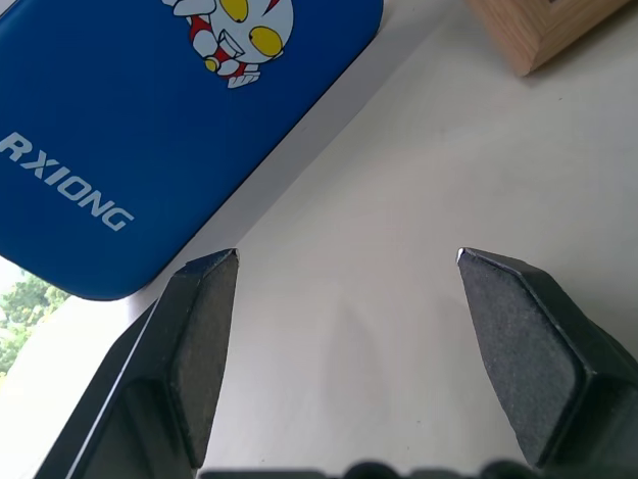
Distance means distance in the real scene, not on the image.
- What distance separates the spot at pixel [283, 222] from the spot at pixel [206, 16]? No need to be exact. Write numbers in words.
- eleven centimetres
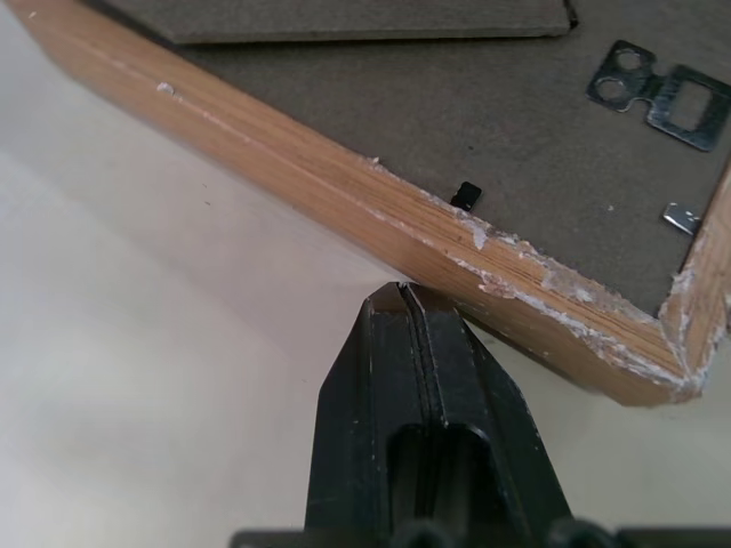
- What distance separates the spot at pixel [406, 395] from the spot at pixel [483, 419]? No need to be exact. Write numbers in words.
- one centimetre
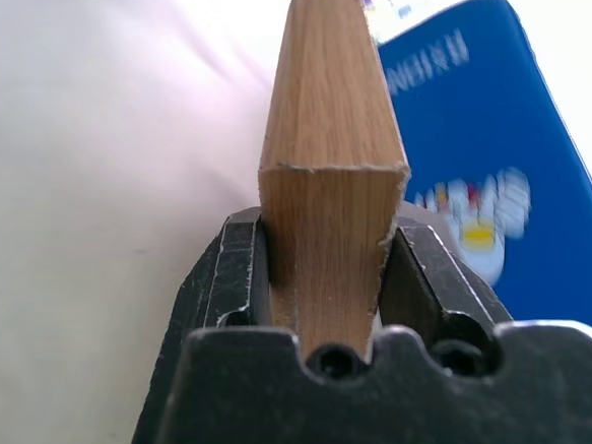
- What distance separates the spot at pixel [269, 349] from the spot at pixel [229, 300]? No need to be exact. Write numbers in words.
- one centimetre
